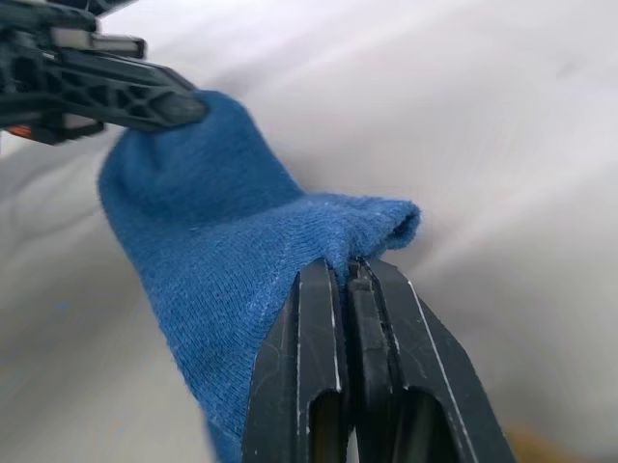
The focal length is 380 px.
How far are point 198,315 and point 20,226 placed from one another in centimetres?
24.3

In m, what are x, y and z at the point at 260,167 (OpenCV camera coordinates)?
(-0.018, -0.026, 0.156)

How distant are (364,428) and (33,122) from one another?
20.0 centimetres

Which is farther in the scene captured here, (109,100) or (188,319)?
(109,100)

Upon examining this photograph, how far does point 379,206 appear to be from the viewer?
11.5cm

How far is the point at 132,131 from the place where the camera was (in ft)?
0.62

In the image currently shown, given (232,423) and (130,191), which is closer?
(232,423)

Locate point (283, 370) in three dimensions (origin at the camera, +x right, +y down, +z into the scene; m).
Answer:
(-0.003, 0.022, 0.061)

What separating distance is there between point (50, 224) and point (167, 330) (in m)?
0.21

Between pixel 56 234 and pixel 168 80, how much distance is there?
15.3cm

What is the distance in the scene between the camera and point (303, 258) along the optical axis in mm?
97

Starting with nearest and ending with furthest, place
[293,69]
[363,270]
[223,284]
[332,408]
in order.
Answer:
[332,408]
[363,270]
[223,284]
[293,69]

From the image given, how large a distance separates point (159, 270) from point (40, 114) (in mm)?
114

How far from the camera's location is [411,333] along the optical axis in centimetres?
6.5

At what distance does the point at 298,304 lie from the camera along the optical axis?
2.77 inches

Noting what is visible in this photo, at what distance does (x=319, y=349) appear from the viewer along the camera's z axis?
62 millimetres

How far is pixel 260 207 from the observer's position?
15.4 centimetres

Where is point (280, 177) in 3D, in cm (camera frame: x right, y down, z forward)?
(-1.0, -2.3, 16.0)

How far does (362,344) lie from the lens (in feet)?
0.21

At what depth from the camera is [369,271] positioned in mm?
84

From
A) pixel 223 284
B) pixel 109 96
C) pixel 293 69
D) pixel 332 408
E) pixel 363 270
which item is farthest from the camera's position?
pixel 293 69

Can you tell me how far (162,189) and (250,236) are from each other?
81mm
